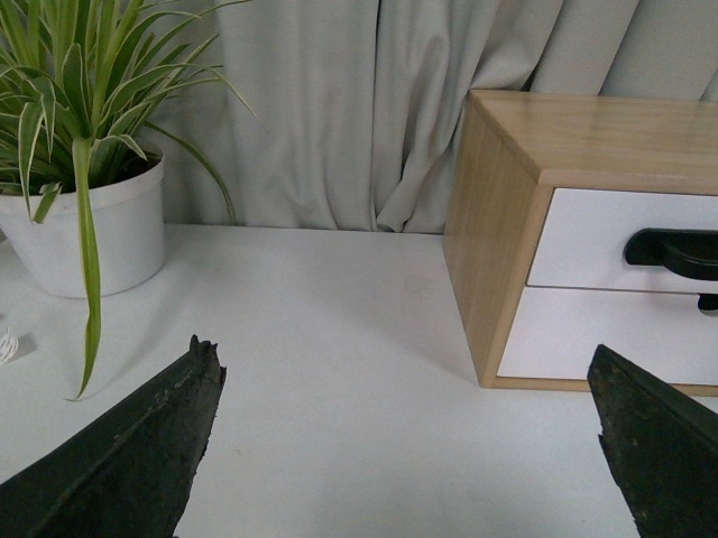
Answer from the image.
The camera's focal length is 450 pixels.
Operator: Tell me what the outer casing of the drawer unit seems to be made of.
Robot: It seems to be made of light-coloured wood or a wood-effect board.
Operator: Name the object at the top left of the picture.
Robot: A potted plant
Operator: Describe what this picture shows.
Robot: Two dark gripper fingers reach over a white surface holding a leafy plant in a white pot and a wood-toned unit with white drawer fronts, with pale grey curtains behind.
Operator: Tell me how far it is between pixel <321, 200> and the potted plant seen at <85, 212>.
Robot: approx. 31.4cm
